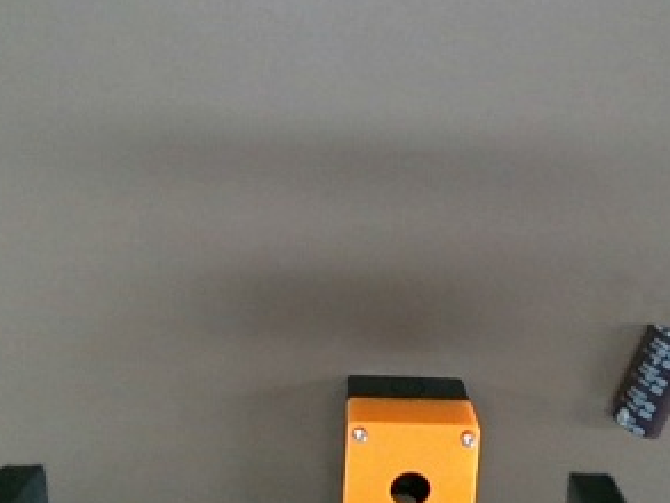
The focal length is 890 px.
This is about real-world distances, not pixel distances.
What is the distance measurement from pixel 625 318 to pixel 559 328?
40 mm

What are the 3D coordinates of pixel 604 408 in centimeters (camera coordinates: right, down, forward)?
(16.6, 9.6, 54.6)

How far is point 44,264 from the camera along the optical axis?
1.711 feet

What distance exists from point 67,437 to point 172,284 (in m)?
0.12

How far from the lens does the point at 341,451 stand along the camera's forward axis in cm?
55.4

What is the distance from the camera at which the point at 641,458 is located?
556 mm

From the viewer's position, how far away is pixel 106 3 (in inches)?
18.89

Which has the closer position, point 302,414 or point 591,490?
point 591,490

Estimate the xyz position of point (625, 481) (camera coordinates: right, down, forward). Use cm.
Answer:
(18.2, 14.4, 56.0)

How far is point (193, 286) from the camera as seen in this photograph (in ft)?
1.72

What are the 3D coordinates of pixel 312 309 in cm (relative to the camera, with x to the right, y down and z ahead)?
(-1.3, 3.4, 52.9)

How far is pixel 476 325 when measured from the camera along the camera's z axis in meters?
0.53

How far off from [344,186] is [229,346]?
0.12 m

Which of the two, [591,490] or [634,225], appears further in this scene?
[634,225]

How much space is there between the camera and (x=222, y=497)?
1.847ft

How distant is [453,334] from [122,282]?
197 mm

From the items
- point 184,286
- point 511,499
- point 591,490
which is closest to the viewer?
point 591,490

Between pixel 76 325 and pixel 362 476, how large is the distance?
0.618 ft

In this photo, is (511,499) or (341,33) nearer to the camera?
(341,33)

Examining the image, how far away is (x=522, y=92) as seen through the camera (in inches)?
19.37

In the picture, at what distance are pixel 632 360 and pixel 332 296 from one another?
18.5 cm

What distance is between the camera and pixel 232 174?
50.6 cm

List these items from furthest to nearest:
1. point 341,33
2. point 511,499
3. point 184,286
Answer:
point 511,499, point 184,286, point 341,33
